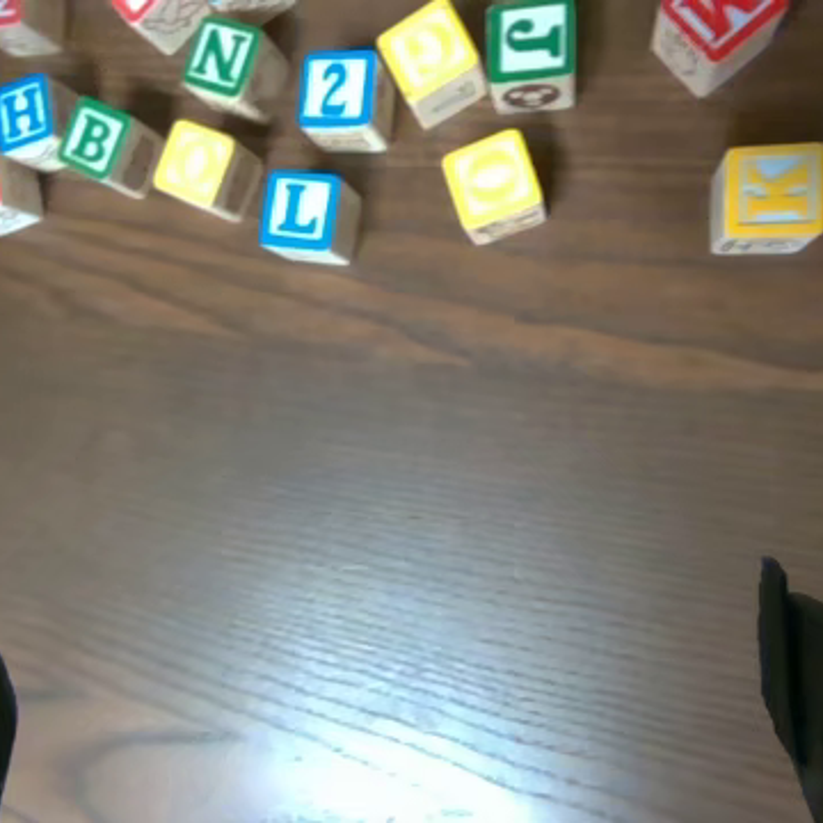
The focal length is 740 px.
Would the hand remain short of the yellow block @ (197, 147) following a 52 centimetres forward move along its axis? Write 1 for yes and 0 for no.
0
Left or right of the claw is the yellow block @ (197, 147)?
left
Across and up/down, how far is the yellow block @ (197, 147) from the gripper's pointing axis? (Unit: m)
left by 0.068 metres, then up by 0.043 metres
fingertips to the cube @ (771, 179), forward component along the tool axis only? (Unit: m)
around 0.180 metres
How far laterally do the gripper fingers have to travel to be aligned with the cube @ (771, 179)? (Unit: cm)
right by 13.3 centimetres
